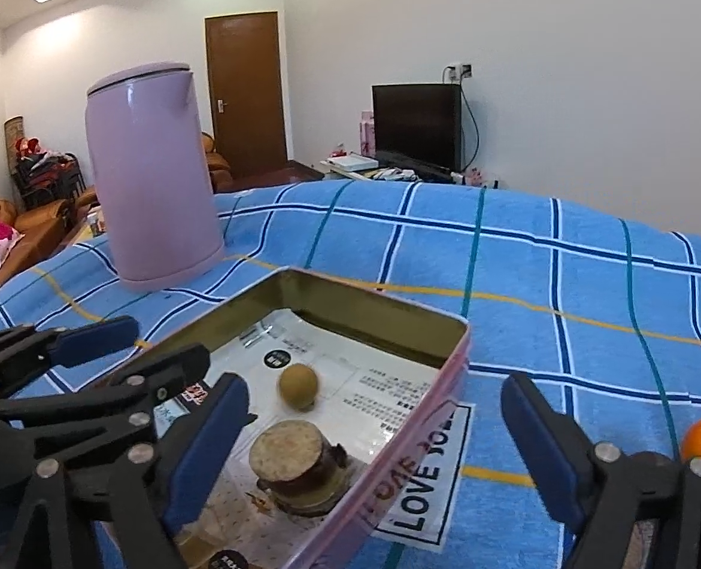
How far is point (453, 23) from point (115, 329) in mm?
2028

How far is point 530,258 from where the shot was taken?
0.306m

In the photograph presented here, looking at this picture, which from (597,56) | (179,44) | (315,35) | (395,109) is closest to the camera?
(597,56)

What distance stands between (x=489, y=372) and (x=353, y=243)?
19.0 cm

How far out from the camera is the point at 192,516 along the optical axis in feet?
0.221

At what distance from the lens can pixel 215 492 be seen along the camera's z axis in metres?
0.157

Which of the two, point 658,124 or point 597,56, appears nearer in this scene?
point 658,124

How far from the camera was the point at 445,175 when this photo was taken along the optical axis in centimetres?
168.7

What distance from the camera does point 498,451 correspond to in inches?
6.62

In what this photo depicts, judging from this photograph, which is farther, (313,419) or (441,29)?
(441,29)

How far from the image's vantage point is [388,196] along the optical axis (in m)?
0.384

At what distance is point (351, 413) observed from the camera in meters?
0.204

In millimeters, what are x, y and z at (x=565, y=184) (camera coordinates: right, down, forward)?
(877, -411, 1282)

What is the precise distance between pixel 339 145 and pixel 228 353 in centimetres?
310.2

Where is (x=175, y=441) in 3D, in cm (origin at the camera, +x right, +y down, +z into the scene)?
(-4.3, 3.8, 7.7)

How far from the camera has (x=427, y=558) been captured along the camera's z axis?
0.123 m

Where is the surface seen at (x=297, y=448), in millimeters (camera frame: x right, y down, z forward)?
(-23, 69, 144)

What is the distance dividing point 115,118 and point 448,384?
35.7 centimetres

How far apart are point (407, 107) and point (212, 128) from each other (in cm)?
290.4

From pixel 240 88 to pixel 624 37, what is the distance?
401.7 centimetres

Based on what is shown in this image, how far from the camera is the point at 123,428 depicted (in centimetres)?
8.8

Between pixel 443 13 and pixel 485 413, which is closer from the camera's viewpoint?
pixel 485 413

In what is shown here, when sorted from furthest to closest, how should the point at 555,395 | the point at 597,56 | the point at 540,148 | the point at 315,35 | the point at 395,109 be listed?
the point at 315,35 > the point at 395,109 > the point at 540,148 > the point at 597,56 > the point at 555,395
